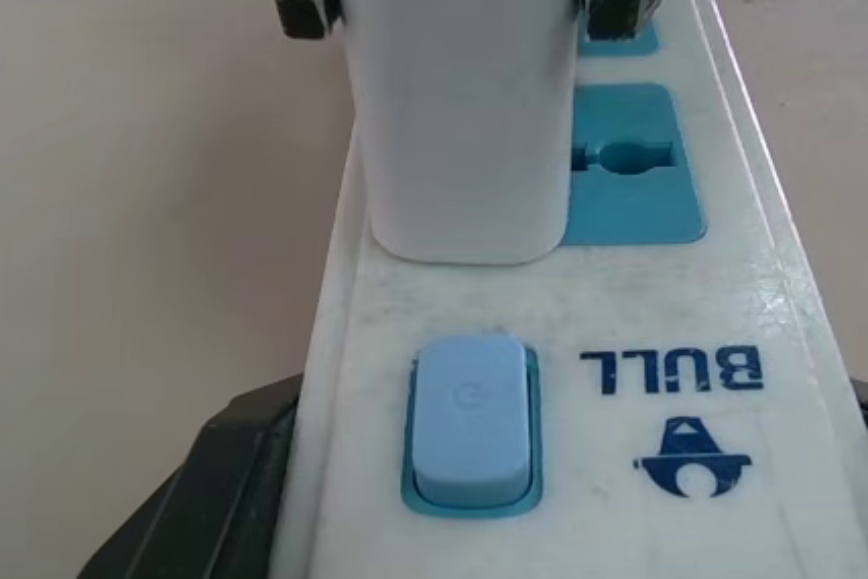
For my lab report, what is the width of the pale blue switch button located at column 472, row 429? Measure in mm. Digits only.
11
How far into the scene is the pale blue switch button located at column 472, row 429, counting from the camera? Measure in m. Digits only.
0.076
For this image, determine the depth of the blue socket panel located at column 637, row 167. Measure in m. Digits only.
0.109
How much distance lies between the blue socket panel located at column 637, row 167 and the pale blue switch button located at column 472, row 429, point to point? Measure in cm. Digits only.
5.1
